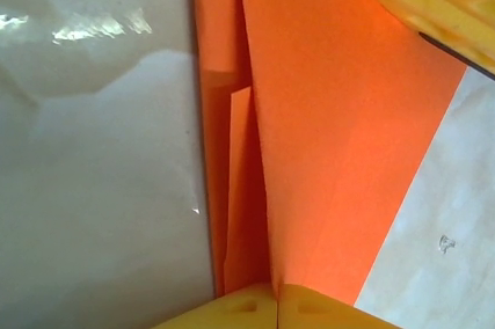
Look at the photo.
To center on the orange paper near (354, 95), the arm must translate right.
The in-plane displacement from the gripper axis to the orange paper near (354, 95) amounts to 1.6 centimeters to the right and 3.7 centimeters up.
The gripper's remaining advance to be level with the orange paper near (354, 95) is 2.4 centimeters.
